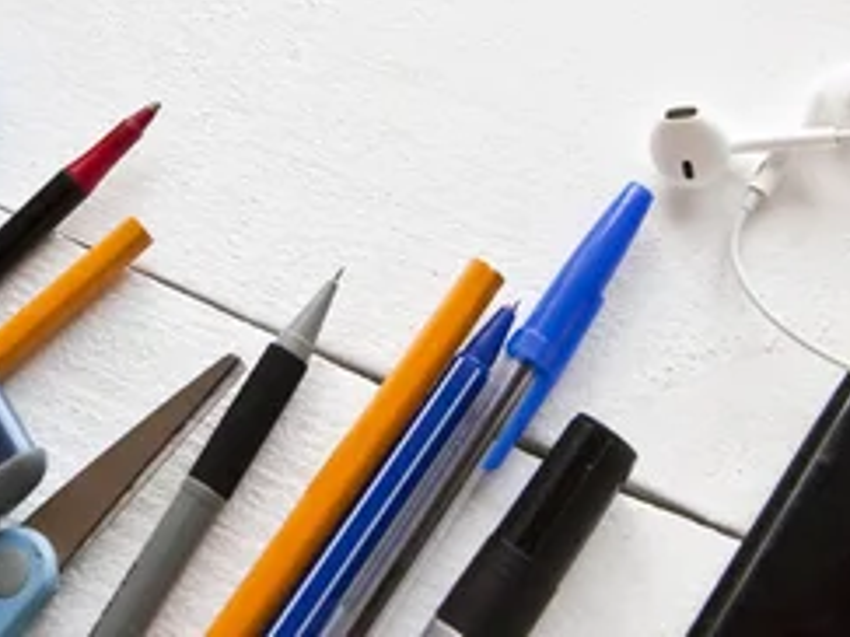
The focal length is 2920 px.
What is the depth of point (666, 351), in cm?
54.5
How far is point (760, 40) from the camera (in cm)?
57.5
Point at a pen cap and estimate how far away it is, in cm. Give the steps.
Location: (568, 309)
Edges: (484, 467), (634, 187)
Size in the image = √((634 - 484)² + (467 - 187)²) = 318 px
Real size ≈ 5.9 cm
Depth = focal length × real size / size in the image = 2920 × 5.9 / 318 = 54.2 cm
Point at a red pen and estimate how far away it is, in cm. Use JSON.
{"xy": [43, 211], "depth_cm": 55.9}
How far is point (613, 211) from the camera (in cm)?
54.9
